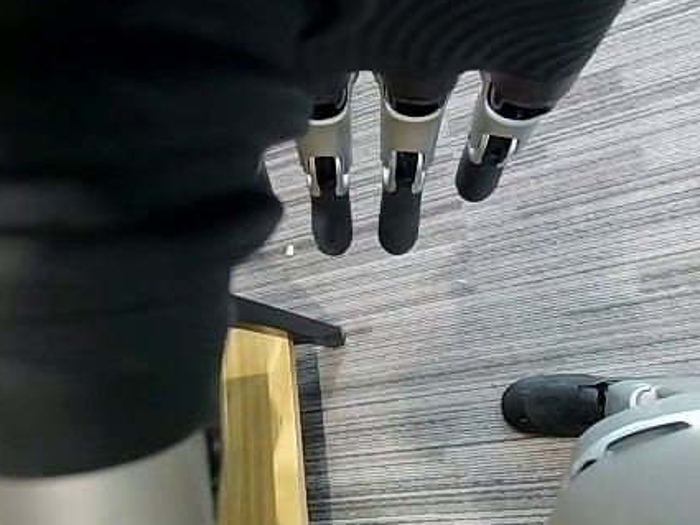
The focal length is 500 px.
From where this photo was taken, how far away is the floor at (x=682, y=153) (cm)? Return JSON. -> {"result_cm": 51.7}
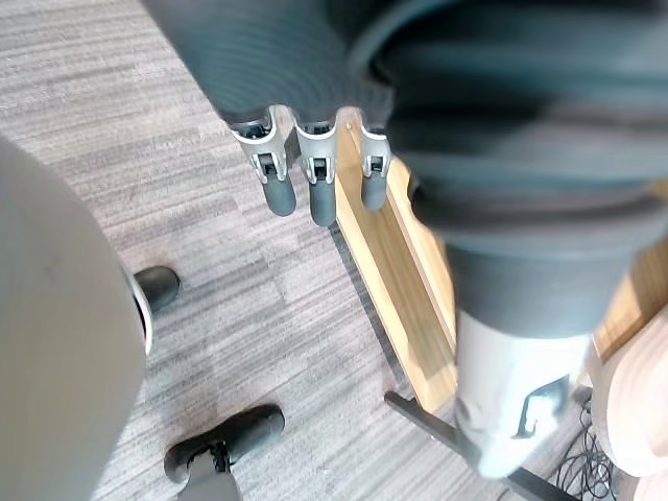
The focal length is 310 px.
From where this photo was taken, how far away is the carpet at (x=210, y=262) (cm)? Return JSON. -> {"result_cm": 53.0}
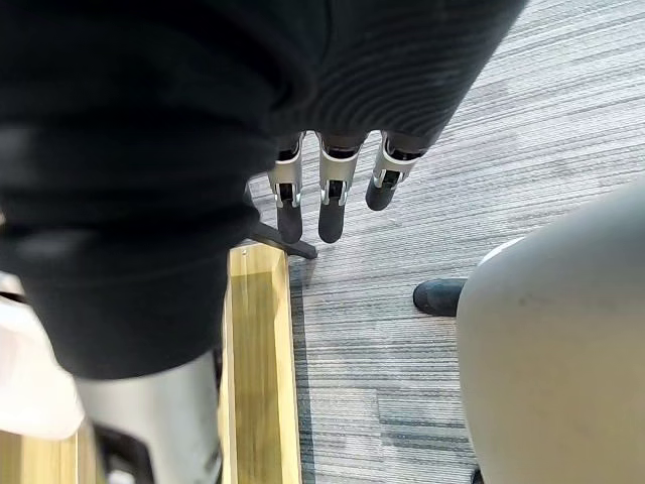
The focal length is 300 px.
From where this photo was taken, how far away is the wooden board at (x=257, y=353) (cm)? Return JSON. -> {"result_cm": 55.2}
